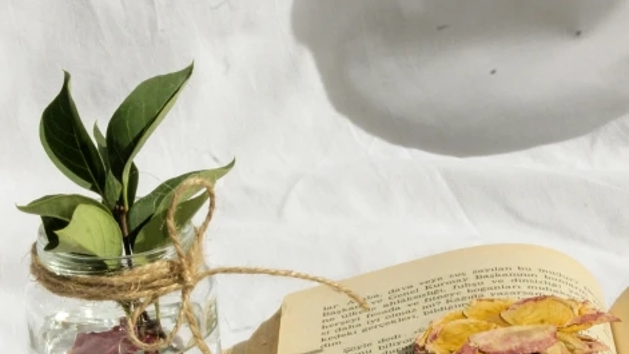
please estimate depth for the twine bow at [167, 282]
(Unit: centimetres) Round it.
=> It's roughly 57 centimetres from the lens.
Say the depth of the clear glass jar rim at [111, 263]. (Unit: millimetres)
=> It's about 560 millimetres away.
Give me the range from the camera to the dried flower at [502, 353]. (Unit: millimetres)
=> The depth is 551 millimetres.
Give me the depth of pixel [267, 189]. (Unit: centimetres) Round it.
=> 78 centimetres or so.
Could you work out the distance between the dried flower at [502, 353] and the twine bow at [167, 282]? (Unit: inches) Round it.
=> I get 4 inches.
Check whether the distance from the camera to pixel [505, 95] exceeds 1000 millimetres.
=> No
